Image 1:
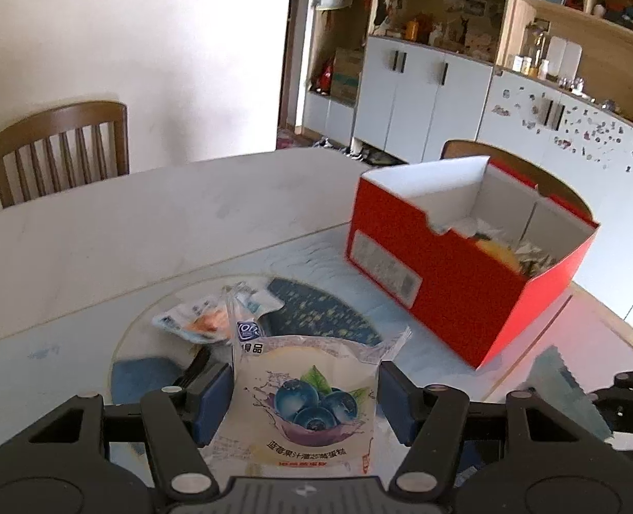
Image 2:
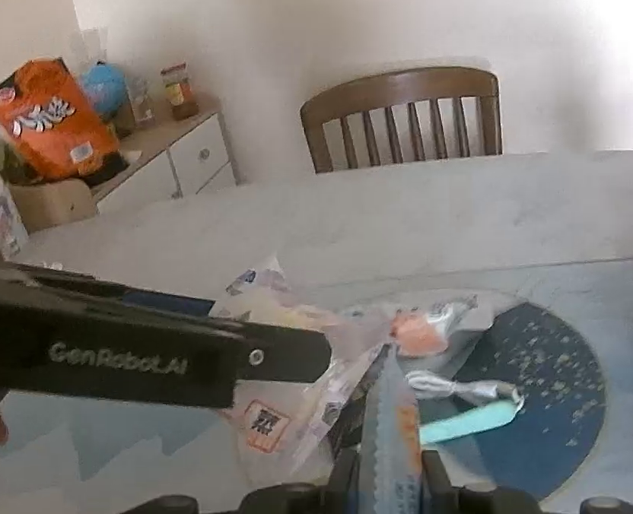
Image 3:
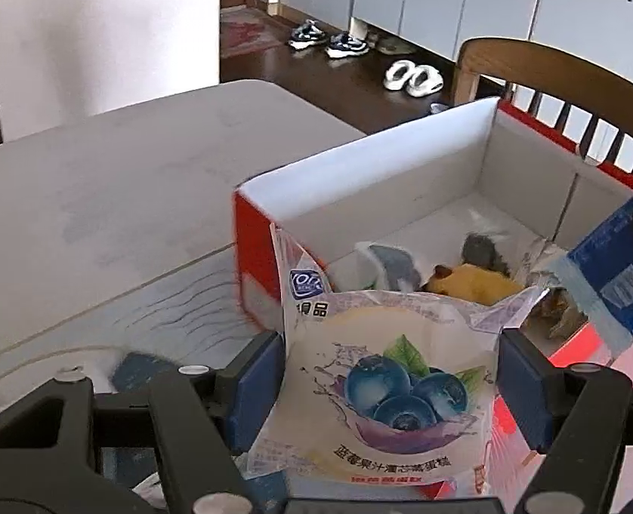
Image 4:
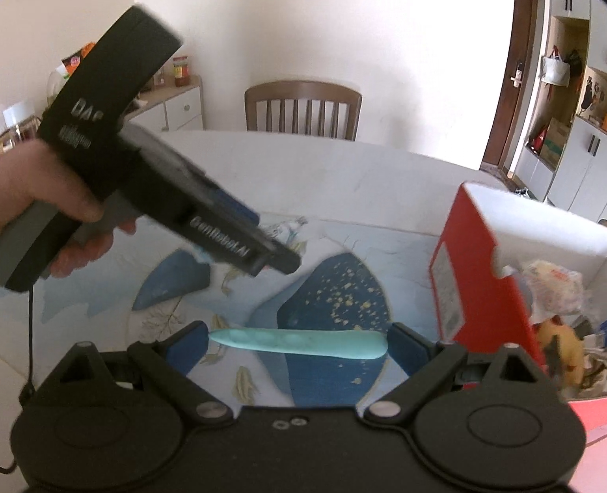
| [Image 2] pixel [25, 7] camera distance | 118.7 cm |
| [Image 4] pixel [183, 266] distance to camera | 29.6 cm |
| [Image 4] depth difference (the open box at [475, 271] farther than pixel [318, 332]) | 6.0 cm |
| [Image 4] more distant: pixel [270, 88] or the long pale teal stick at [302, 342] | pixel [270, 88] |
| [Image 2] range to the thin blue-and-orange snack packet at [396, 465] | 11.7 cm |
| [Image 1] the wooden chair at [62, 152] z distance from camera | 96.4 cm |
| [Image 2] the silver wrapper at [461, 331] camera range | 38.1 cm |
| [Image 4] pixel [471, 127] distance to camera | 106.4 cm |
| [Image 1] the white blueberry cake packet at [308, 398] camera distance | 13.1 cm |
